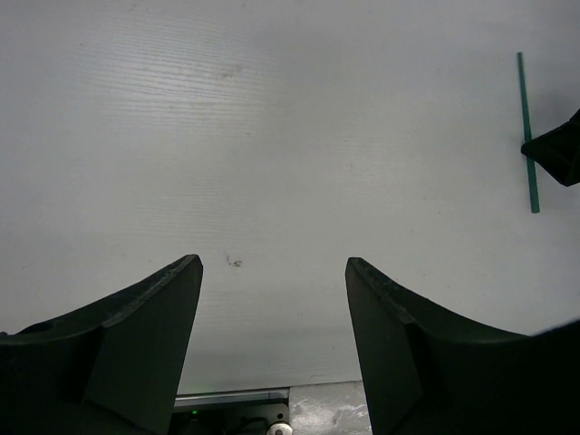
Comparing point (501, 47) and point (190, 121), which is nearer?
point (190, 121)

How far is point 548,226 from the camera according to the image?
428 millimetres

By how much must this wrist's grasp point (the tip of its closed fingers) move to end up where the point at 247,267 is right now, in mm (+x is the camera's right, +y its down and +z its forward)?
(-34, 28, 213)

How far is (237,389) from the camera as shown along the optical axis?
1.222 feet

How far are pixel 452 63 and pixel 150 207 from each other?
1.162ft

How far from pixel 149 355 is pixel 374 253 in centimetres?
32.0

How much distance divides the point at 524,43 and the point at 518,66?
2.7 centimetres

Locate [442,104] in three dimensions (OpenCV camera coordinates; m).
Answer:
(0.172, -0.131, 0.387)

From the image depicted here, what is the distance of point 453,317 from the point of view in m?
0.082

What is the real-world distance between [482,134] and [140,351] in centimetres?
42.6

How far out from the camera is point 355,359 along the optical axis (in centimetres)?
39.5

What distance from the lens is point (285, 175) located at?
36.1cm

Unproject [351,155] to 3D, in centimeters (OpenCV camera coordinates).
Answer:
(6.8, -7.1, 37.2)

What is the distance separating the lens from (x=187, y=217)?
346mm

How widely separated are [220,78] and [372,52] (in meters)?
0.159

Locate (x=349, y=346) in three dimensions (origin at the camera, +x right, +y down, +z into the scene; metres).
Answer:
(0.070, 0.137, 0.392)

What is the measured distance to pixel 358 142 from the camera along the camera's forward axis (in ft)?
1.221

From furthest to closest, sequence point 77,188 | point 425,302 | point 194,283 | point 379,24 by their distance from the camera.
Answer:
point 379,24 → point 77,188 → point 194,283 → point 425,302

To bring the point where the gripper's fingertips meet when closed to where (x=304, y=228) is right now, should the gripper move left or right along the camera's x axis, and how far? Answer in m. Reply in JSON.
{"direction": "right", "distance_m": 0.024}

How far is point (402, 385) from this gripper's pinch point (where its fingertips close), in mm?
80

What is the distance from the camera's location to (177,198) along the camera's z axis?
343 mm

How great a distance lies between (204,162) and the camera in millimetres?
345

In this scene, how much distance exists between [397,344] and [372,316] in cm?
2.3

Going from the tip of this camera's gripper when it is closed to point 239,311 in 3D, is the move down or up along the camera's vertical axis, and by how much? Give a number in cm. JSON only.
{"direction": "down", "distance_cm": 7.4}

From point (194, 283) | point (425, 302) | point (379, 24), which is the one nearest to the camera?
point (425, 302)

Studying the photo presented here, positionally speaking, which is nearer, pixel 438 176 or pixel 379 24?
pixel 379 24
